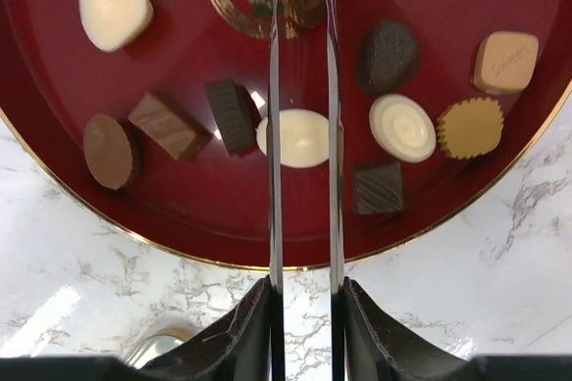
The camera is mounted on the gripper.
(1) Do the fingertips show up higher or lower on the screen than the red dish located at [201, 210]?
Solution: lower
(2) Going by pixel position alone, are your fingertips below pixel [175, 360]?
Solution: no
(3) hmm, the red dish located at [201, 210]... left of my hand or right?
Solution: left
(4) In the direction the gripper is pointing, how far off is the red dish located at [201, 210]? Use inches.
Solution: 2.7
